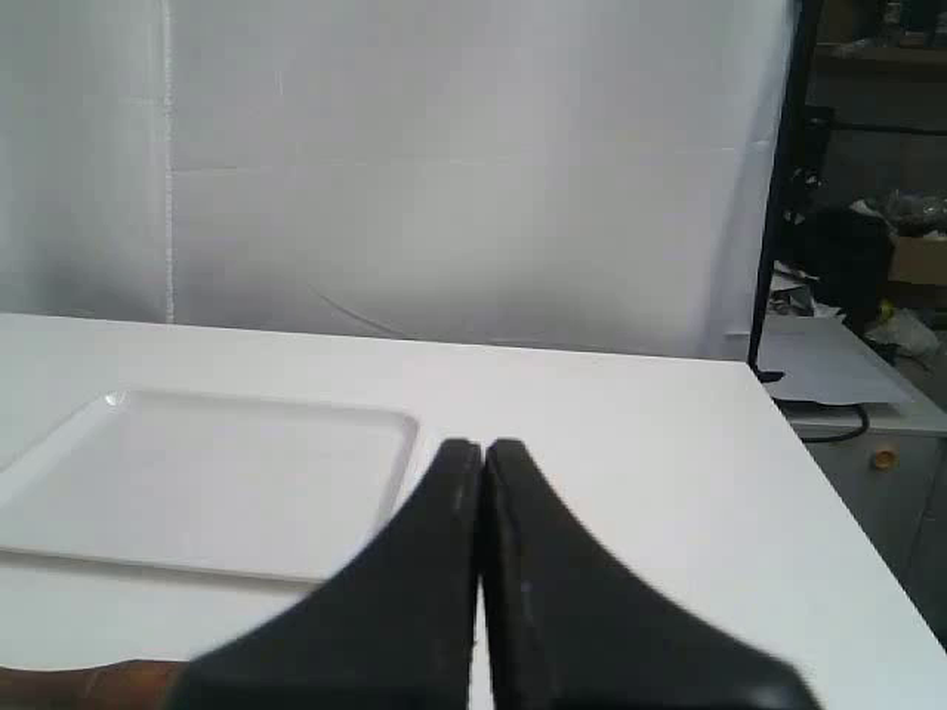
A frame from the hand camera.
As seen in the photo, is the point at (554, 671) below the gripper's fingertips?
Yes.

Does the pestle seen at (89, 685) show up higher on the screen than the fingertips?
No.

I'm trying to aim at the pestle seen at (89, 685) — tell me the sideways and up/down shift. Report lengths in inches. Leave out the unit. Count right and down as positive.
[-6.4, 7.0]

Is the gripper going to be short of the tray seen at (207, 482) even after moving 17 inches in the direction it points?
No.

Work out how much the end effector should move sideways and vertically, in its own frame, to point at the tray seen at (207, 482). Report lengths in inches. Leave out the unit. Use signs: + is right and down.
[-6.8, 7.7]

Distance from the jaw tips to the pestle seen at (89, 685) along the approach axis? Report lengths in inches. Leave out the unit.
5.5

